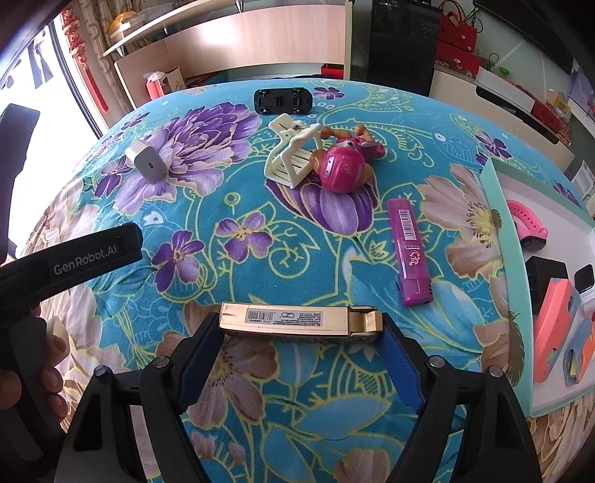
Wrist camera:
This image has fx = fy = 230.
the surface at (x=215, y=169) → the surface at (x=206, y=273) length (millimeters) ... 109
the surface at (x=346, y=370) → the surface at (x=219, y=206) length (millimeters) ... 147
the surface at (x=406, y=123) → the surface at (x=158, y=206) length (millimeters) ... 283
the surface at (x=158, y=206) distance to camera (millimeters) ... 181
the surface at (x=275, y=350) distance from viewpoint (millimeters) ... 119
